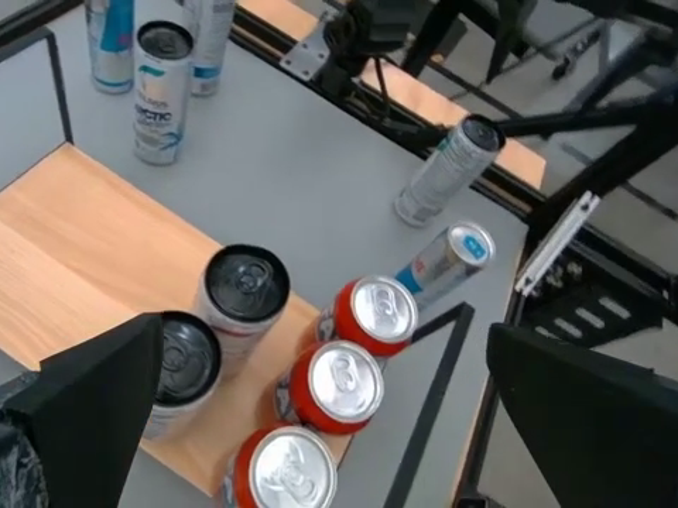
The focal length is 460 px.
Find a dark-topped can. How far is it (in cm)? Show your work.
Pixel: (243, 288)
Edges: (201, 279), (268, 329)
Size in pixels = sqrt((268 - 201)^2 + (329 - 279)^2) = 84 px
Physical size: about 4.9 cm
Distance from the camera = focal length * physical size / size in pixels = 460 * 4.9 / 84 = 26.8 cm
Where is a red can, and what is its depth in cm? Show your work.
Pixel: (328, 394)
Edges: (289, 372), (381, 400)
Size in pixels = sqrt((381 - 289)^2 + (400 - 372)^2) = 96 px
Physical size: about 6.3 cm
Distance from the camera = focal length * physical size / size in pixels = 460 * 6.3 / 96 = 30.2 cm
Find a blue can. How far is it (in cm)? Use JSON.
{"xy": [117, 65], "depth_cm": 54.5}
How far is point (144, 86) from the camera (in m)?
0.452
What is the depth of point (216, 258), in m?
0.281
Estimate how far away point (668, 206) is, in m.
2.235
